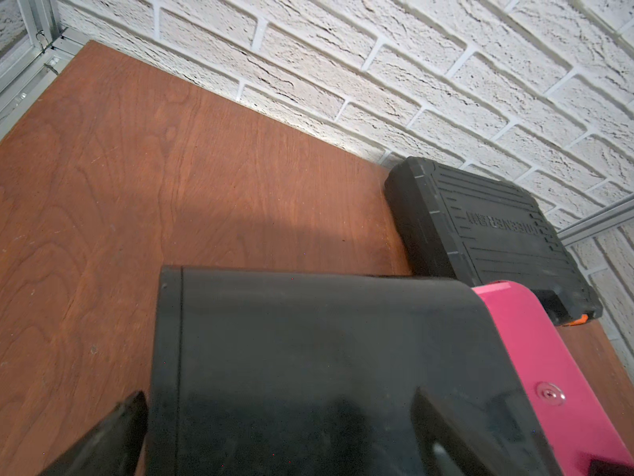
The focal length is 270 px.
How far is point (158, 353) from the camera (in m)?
0.096
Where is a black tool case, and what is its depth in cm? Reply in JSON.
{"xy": [477, 233], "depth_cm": 41.3}
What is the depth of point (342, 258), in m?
0.393
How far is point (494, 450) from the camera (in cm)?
6.5
